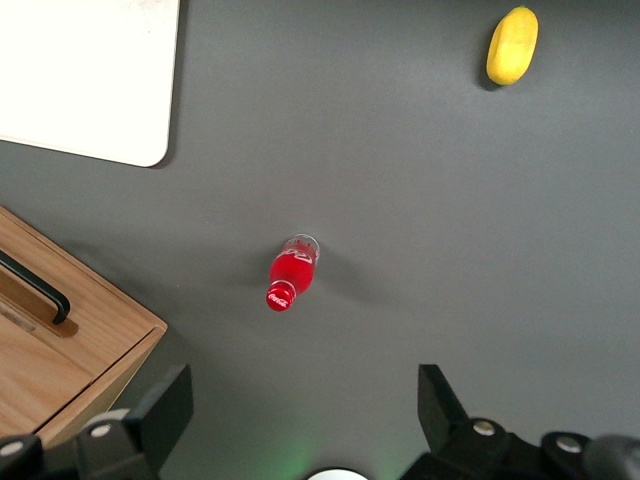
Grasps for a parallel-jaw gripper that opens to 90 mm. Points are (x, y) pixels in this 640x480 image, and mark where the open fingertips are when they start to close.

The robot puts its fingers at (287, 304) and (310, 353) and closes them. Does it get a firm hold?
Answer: No

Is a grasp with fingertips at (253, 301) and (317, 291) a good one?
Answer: Yes

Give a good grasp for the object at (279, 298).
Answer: [[261, 280], [305, 297]]

